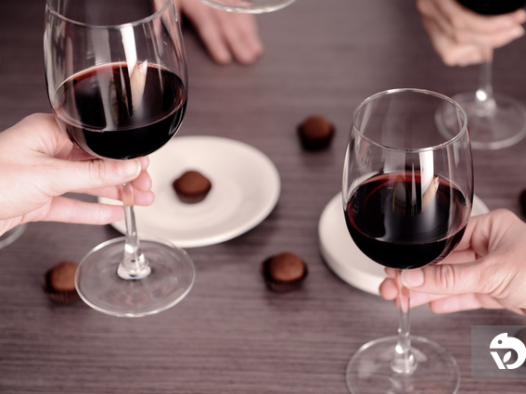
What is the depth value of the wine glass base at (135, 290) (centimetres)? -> Somewhere near 78 cm.
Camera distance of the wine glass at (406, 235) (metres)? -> About 0.65 m.
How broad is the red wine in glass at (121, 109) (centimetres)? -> I'd put it at 8 cm.
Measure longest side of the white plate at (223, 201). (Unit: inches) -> Around 5 in, longest side.
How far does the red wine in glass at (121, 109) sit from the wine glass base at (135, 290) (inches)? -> They're about 6 in apart.
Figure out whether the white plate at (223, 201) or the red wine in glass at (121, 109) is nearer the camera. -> The red wine in glass is in front.
